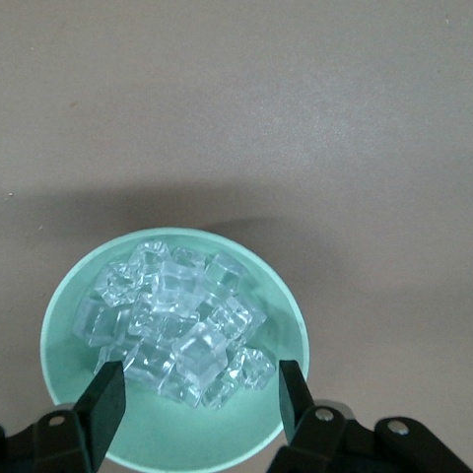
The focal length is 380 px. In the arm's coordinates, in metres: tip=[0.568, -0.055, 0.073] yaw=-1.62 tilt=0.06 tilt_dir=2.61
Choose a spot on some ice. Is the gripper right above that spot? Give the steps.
Ice: at (175, 319)
Going straight down, the gripper lands at: (208, 324)
Gap right in the picture ≈ -0.019 m
Gap up in the picture ≈ 0.002 m
Picture right, in the arm's axes = (cos(yaw), sin(yaw)) = (cos(-1.62), sin(-1.62)) = (-0.049, -0.999)
Picture up, in the arm's axes = (-sin(yaw), cos(yaw)) = (0.999, -0.049)
Move = gap right · picture right + gap up · picture up = -0.019 · (-0.049, -0.999) + 0.002 · (0.999, -0.049) = (0.003, 0.019) m
New position = tip + move = (0.568, -0.055) + (0.003, 0.019) = (0.571, -0.036) m
Length of the move = √(0.003² + 0.019²) = 0.019 m
Lined up (within 0.02 m)? 0.019 < 0.02, so yes
